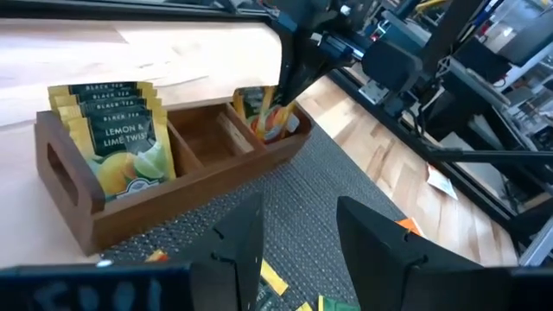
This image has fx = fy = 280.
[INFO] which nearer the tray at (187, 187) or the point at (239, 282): the point at (239, 282)
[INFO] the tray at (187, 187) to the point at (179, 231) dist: 43 mm
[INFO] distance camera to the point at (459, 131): 891 mm
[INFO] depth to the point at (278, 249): 264 mm
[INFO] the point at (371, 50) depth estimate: 219 mm
